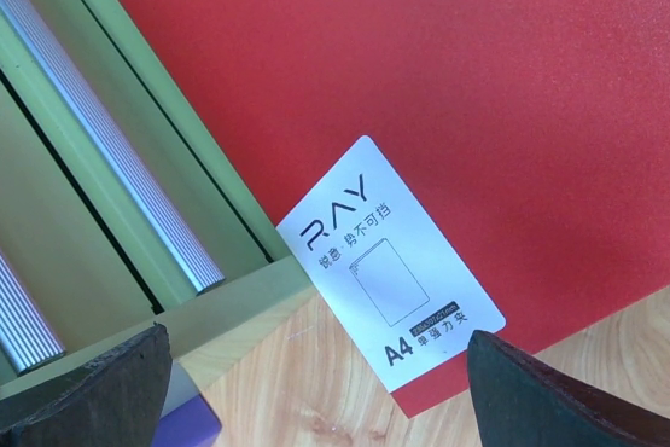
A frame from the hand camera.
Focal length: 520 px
Only counting the approach direction, the red folder at pixel (593,116) is forward of the fingertip plane by 1.7in.
Relative to the gripper, the red folder at pixel (593,116) is on the right.
